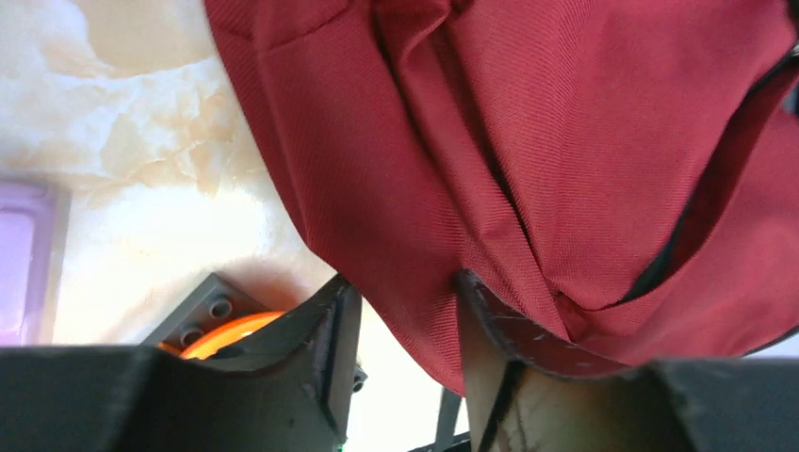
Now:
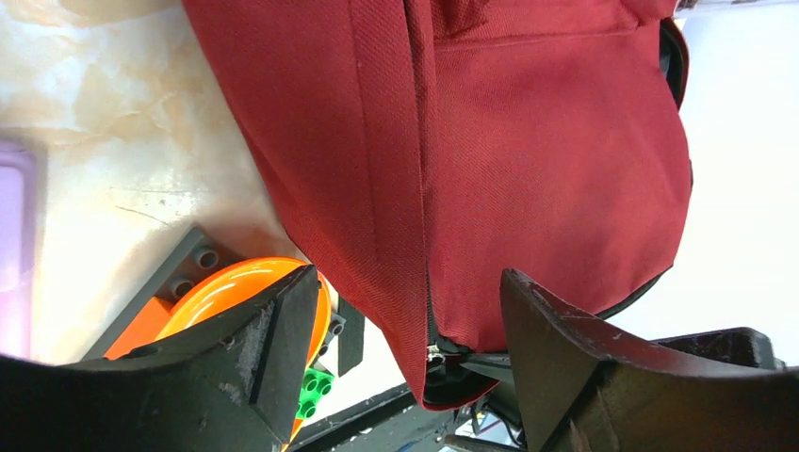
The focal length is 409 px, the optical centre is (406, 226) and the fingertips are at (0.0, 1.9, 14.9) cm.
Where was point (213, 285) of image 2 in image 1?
[227, 333]
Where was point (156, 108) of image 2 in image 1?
[183, 156]
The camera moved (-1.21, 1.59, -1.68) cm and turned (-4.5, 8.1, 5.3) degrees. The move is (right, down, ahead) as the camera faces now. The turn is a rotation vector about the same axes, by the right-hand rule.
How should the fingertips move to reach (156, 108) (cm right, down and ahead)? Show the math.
Match in image 1: (183, 156)
Lens distortion: small
Corrected for the turn = (183, 156) rotated by (4.5, -8.1, -5.3) degrees = (89, 140)
Parallax in x = 89 - 156 = -67 px
Pixels from centre = 89 - 406 = -317 px
Depth = (focal length * move right - pixels from centre * move ahead) / parallax = (409 * (-1.21) - (-317) * (-1.68)) / (-67) = (-494.89 - 532.56) / (-67) = -1027.45 / (-67) = 15.3 cm
Right of the camera = (x - centre x) * depth / focal length = (156 - 406) * 15.3 / 409 = -9.4 cm
Down from the camera = (y - centre y) * depth / focal length = (108 - 226) * 15.3 / 409 = -4.4 cm
Offset = (right, down, depth) - fingertips = (-9.4, -4.4, 15.3) - (0.0, 1.9, 14.9) = (-9.4, -6.3, 0.4) cm
Between the fingers? no
